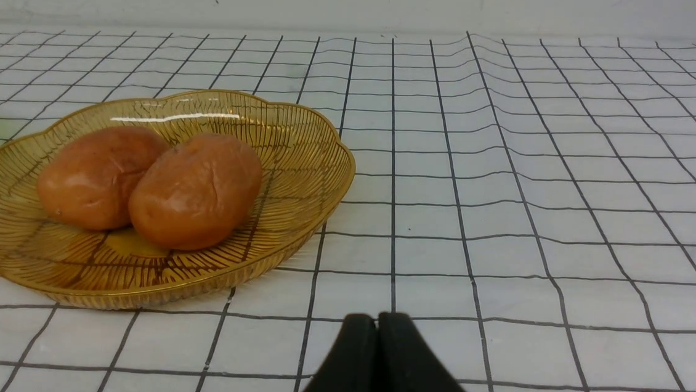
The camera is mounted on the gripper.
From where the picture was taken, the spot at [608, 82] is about 0.612 m away.
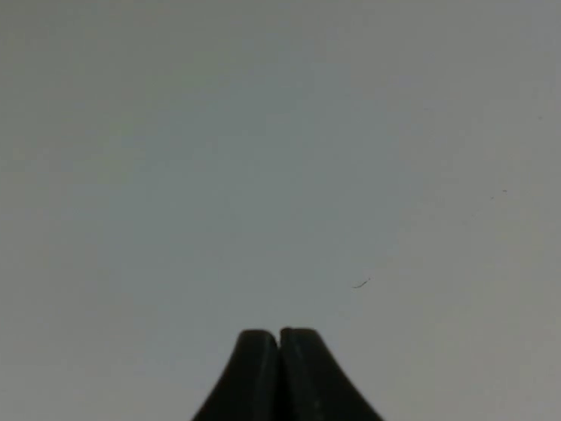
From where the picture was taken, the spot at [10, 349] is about 0.320 m away.
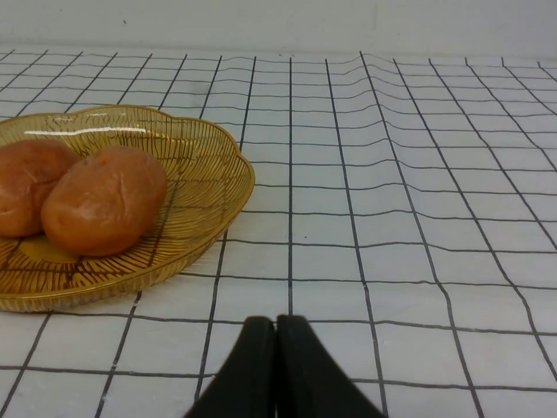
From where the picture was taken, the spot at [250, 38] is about 0.739 m away.
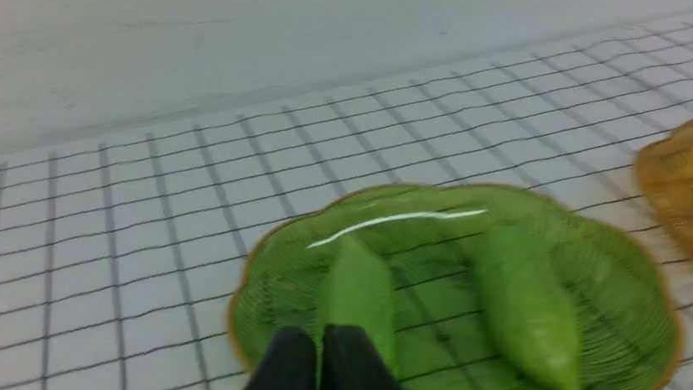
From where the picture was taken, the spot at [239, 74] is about 0.786 m away.
